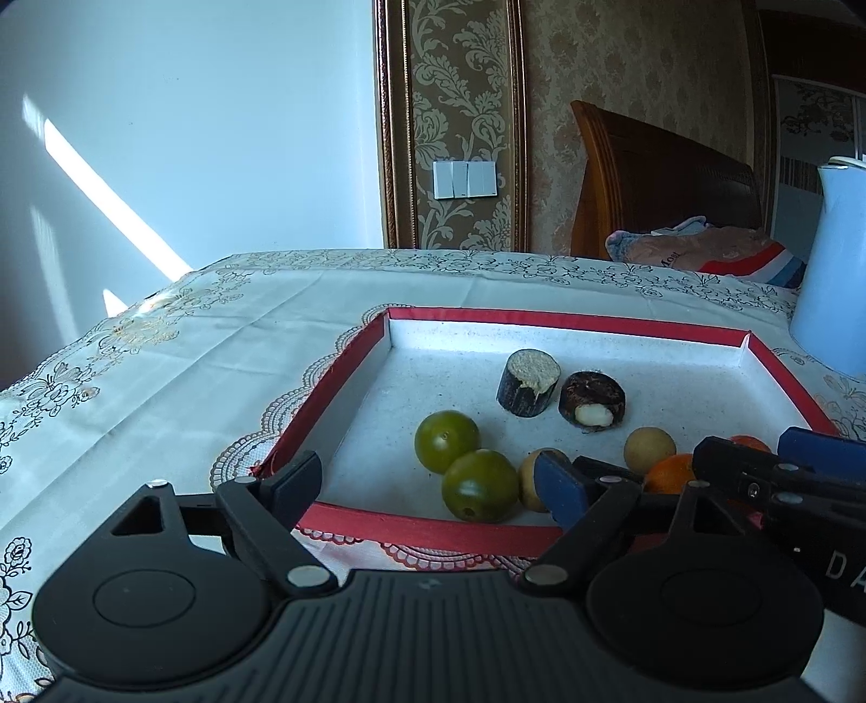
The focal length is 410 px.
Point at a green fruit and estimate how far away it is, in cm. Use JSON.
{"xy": [479, 486], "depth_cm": 16.9}
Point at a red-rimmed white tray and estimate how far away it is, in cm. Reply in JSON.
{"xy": [696, 382], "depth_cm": 26.3}
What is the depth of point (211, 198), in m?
0.721
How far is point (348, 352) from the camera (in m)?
0.264
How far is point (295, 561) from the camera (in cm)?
6.4
